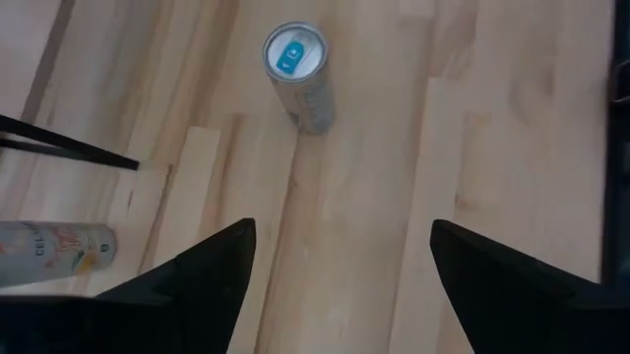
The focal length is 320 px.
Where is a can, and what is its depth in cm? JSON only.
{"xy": [296, 47], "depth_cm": 24.5}
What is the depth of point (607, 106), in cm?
35.2
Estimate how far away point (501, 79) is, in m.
0.368
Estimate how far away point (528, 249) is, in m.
0.335
